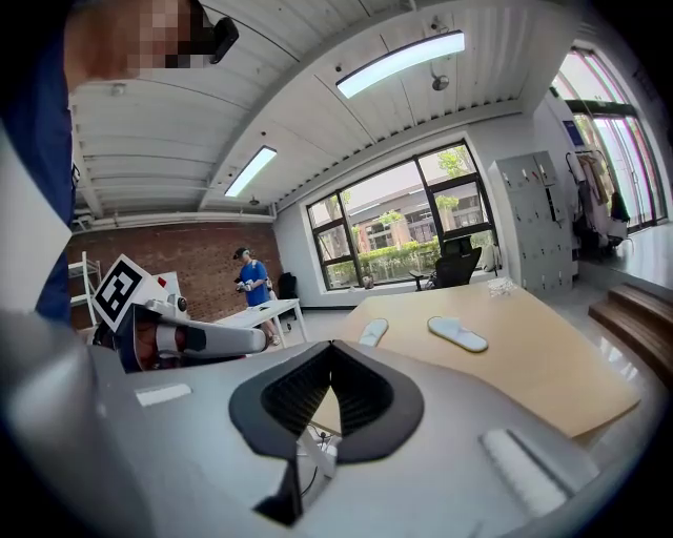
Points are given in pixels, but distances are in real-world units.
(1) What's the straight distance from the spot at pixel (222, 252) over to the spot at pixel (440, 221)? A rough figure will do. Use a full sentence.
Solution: The spot at pixel (440, 221) lies at a distance from the spot at pixel (222, 252) of about 4.1 m.
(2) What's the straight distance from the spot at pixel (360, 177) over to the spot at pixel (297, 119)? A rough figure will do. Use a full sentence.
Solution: The spot at pixel (297, 119) lies at a distance from the spot at pixel (360, 177) of about 1.6 m.
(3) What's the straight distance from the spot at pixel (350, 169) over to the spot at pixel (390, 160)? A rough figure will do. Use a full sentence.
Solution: The spot at pixel (390, 160) lies at a distance from the spot at pixel (350, 169) of about 0.7 m.
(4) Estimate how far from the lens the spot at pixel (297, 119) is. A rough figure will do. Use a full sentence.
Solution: The spot at pixel (297, 119) sits 1.4 m from the camera.
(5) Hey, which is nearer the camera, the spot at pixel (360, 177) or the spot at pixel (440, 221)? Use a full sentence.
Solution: Between the spot at pixel (360, 177) and the spot at pixel (440, 221), the one that comes first in depth is the spot at pixel (440, 221).
